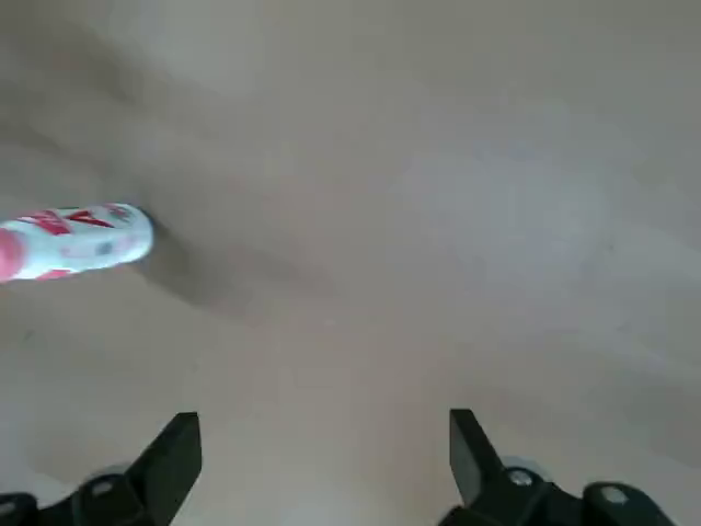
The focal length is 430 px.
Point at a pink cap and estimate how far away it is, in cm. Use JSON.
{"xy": [11, 246], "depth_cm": 30.3}
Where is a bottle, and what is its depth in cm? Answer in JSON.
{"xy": [52, 243], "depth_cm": 33.5}
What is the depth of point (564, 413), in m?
0.527
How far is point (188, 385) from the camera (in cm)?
52.6
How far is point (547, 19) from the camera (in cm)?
45.1
